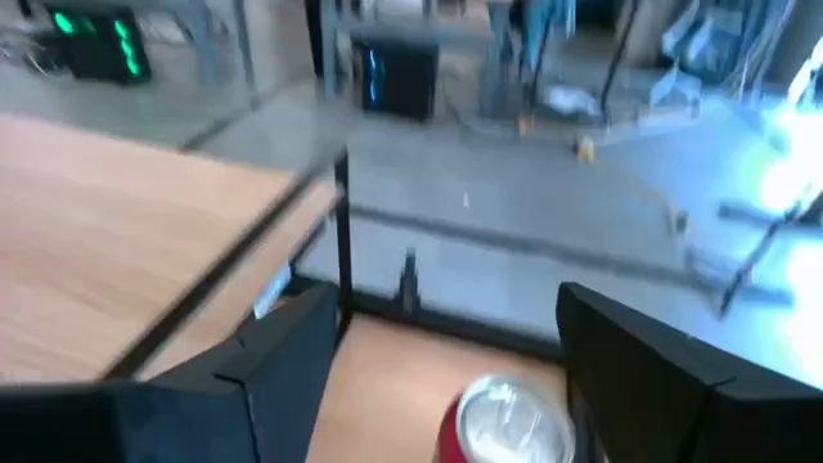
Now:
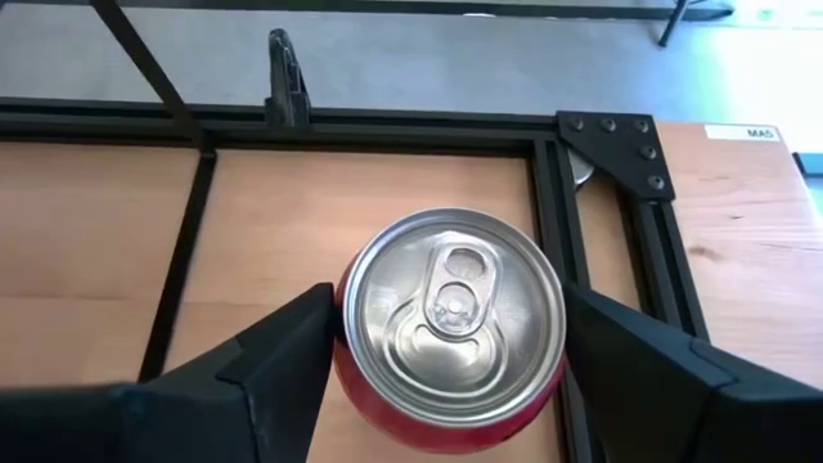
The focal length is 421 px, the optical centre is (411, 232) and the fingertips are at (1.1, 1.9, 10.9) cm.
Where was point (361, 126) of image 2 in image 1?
[452, 322]
